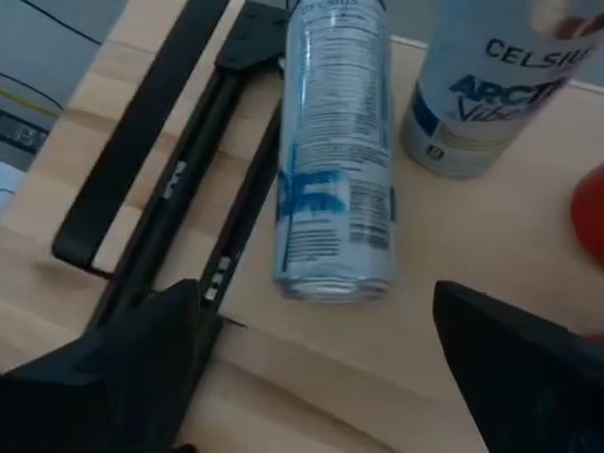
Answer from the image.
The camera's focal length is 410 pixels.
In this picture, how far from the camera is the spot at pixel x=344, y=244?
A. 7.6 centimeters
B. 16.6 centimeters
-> B
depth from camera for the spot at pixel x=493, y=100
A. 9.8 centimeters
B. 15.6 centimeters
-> B
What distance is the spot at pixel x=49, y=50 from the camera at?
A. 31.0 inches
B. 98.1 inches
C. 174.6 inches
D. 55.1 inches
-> D
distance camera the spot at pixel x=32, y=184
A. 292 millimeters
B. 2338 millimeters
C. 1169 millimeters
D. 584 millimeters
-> A
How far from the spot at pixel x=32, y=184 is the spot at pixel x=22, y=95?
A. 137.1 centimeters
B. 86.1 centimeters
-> A
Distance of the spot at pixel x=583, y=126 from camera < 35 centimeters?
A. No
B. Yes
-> B
